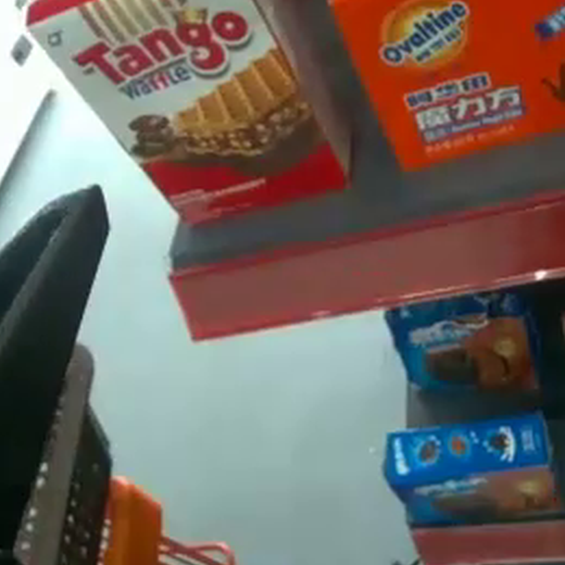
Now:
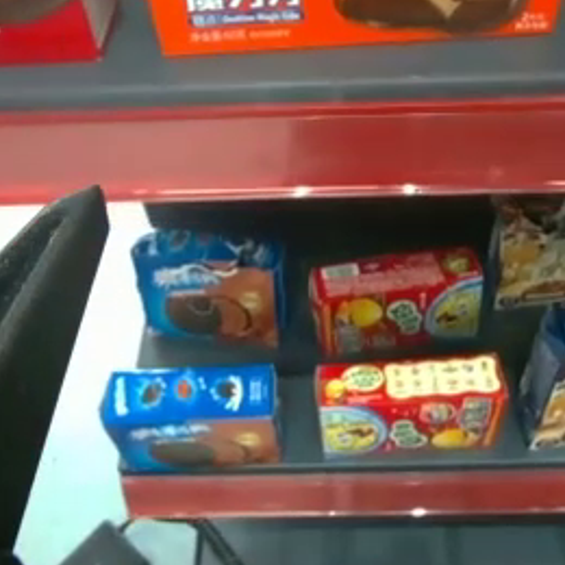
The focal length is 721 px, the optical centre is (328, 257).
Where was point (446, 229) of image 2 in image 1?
out of view
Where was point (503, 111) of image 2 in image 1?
out of view
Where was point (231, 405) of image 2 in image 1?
[506, 456]
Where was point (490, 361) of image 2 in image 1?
out of view
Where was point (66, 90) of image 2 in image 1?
[326, 218]
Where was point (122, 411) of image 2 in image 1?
[404, 470]
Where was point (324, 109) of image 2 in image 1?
[561, 195]
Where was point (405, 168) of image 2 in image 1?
out of view
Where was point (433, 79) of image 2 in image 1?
out of view
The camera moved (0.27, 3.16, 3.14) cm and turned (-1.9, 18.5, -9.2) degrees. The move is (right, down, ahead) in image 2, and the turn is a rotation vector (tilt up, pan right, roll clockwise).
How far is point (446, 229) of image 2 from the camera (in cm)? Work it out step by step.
Same point in image 1: out of view, so can't triangulate
Estimated depth ≈ 73.6 cm
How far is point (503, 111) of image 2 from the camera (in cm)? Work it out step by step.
Same point in image 1: out of view, so can't triangulate
Estimated depth ≈ 29.6 cm
